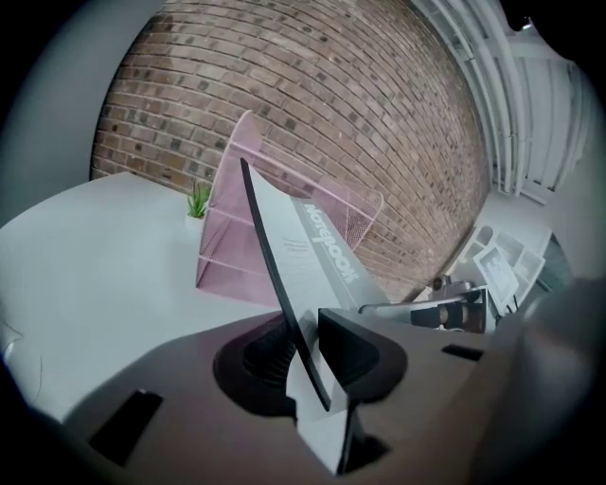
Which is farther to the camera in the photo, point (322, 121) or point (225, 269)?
point (322, 121)

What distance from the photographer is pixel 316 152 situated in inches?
20.02

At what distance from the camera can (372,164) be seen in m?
0.59

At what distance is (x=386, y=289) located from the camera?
1.24 m

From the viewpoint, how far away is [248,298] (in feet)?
0.85

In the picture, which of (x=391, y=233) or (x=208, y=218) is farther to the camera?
(x=391, y=233)

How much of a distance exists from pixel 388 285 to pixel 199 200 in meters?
1.49

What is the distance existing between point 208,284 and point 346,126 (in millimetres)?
691

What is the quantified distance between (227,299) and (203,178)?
1.539 feet

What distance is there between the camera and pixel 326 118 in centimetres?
44.8

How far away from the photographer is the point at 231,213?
168 millimetres

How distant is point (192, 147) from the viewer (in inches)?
14.93

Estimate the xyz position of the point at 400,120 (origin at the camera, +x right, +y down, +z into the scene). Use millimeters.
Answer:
(464, -584, 494)

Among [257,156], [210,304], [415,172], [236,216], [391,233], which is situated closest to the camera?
[257,156]

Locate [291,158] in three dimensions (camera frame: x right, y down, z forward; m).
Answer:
(-0.051, -0.313, 0.500)

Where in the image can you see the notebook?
(311, 255)

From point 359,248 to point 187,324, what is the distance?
853 millimetres

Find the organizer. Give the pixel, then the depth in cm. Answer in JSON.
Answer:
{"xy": [233, 247], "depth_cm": 22.6}

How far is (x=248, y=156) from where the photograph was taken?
0.15 m
